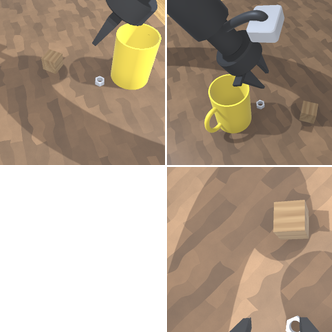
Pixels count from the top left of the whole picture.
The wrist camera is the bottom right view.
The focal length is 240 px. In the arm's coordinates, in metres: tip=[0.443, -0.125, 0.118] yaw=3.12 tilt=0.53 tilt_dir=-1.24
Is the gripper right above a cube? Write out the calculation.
Cube: at (291, 220)
Spot straight below the gripper: (300, 313)
Error right in the picture ~ -0.001 m
Error up in the picture ~ 0.099 m
Picture right, in the arm's axes = (cos(yaw), sin(yaw)) = (cos(3.12), sin(3.12)) = (-1.000, 0.022)
Picture up, in the arm's axes = (-sin(yaw), cos(yaw)) = (-0.022, -1.000)
Move = error right * picture right + error up * picture up = -0.001 * (-1.000, 0.022) + 0.099 * (-0.022, -1.000) = (-0.001, -0.099) m
Target = tip + move = (0.443, -0.125) + (-0.001, -0.099) = (0.442, -0.224) m
Distance to move = sqrt((-0.001)**2 + (-0.099)**2) = 0.099 m
Lined up (within 0.02 m)? 0.099 >= 0.02, so no
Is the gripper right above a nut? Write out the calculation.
Nut: at (289, 326)
Spot straight below the gripper: (300, 313)
Error right in the picture ~ -0.011 m
Error up in the picture ~ -0.012 m
Picture right, in the arm's axes = (cos(yaw), sin(yaw)) = (cos(3.12), sin(3.12)) = (-1.000, 0.022)
Picture up, in the arm's axes = (-sin(yaw), cos(yaw)) = (-0.022, -1.000)
Move = error right * picture right + error up * picture up = -0.011 * (-1.000, 0.022) + (-0.012) * (-0.022, -1.000) = (0.011, 0.012) m
Target = tip + move = (0.443, -0.125) + (0.011, 0.012) = (0.454, -0.113) m
Distance to move = sqrt(0.011**2 + 0.012**2) = 0.016 m
Lined up (within 0.02 m)? 0.016 < 0.02, so yes
